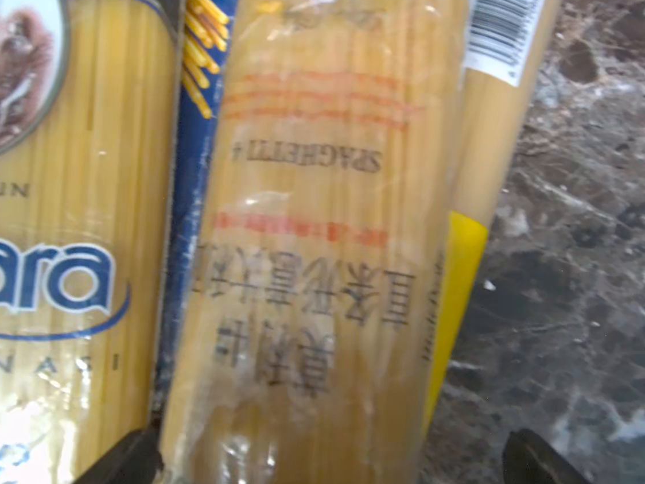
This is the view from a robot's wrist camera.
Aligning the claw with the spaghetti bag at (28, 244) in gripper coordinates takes 78 millimetres to the left and 38 millimetres up.
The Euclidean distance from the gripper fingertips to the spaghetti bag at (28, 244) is 91 millimetres.
